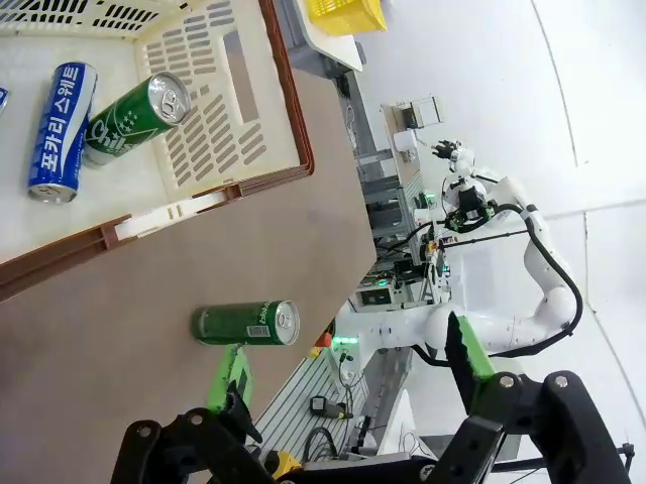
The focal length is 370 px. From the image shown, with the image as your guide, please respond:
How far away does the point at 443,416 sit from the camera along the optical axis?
123.89 inches

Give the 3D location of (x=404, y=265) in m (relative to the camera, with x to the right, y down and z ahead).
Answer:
(0.639, 0.141, 2.883)

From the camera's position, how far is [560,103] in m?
2.981

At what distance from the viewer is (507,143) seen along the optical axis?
3.406 metres

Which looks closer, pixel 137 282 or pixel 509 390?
pixel 509 390

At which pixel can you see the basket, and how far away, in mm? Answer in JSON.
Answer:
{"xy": [257, 112], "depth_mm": 354}

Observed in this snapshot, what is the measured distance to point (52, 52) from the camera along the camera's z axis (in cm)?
27.5

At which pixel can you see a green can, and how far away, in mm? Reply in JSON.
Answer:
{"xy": [136, 118], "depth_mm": 268}

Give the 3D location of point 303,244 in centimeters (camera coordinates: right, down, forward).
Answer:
(-4.3, -0.7, 75.0)

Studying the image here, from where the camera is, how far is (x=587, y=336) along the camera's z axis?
120.50 inches

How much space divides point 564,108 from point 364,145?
2.263 m

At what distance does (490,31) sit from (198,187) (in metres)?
3.871

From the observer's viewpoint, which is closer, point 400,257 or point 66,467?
point 66,467

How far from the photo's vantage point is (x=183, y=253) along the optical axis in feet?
1.471

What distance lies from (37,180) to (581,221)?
168.47 inches

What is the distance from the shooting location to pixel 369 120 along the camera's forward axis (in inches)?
157.47

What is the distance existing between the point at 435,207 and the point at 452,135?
1.294m

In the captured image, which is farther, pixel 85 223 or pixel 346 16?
pixel 346 16

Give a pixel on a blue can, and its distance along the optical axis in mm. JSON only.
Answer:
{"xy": [61, 132], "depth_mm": 253}

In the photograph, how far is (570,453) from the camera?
69 millimetres

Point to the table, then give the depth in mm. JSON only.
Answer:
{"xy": [151, 373], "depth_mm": 371}
